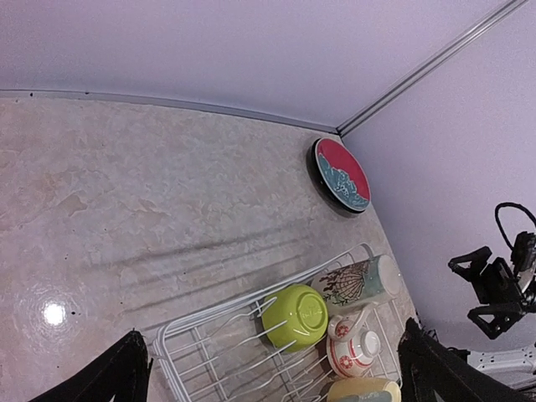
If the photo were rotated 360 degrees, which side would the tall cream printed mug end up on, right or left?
right
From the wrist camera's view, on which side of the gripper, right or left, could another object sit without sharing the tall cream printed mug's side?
left
